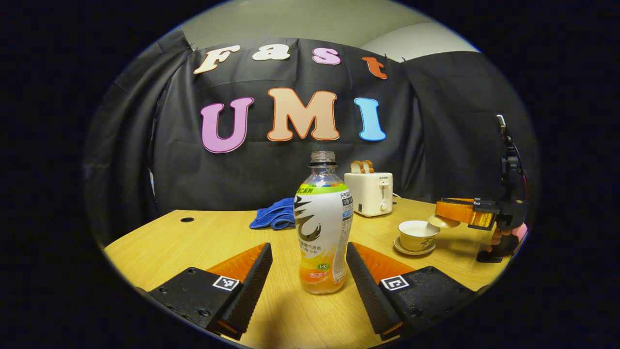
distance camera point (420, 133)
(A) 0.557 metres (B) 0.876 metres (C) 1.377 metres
B
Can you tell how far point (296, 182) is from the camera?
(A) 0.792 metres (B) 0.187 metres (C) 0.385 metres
A
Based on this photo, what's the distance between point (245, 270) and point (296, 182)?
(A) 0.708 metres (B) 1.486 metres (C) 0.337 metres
A
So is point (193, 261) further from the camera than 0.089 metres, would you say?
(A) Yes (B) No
A
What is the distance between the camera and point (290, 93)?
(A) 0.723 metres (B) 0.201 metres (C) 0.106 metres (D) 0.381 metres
A
